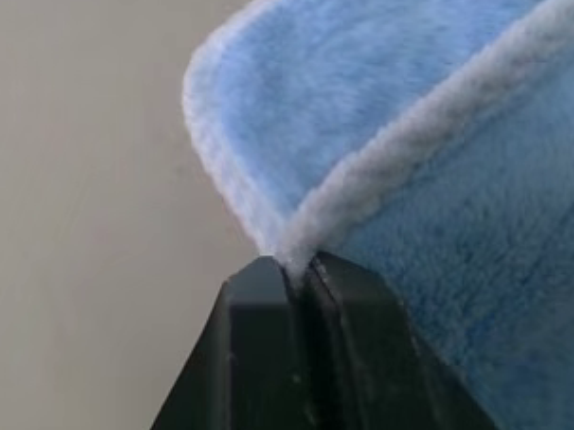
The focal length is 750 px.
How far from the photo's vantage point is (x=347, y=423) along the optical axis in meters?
0.07

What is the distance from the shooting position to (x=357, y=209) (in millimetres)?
95

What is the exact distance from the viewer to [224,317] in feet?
0.25

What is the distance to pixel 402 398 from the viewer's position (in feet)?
0.22

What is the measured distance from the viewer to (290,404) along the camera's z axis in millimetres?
65

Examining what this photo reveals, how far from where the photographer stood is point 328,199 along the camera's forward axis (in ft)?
0.31

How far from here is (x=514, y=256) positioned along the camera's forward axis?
0.11 m
